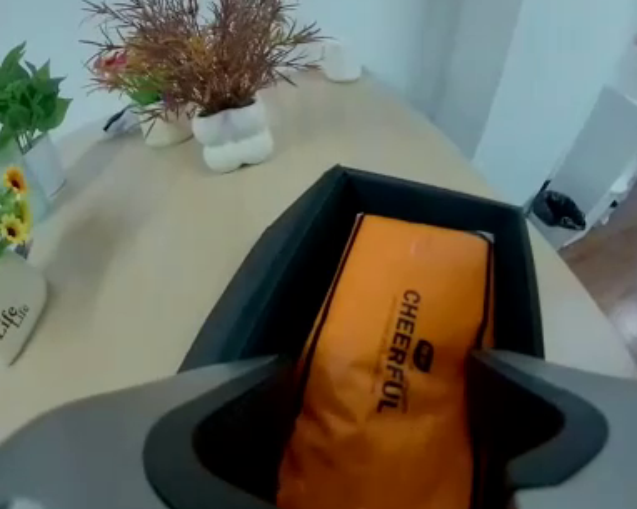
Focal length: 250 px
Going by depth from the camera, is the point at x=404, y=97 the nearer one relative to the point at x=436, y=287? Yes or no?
No
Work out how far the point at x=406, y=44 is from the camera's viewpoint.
600 millimeters
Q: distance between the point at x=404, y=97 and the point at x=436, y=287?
879 millimeters
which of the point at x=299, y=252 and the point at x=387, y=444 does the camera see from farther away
The point at x=299, y=252
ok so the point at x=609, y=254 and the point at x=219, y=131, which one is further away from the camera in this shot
The point at x=609, y=254
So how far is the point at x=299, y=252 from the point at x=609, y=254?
1921 millimeters
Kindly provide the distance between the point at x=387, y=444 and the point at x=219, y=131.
331 millimeters
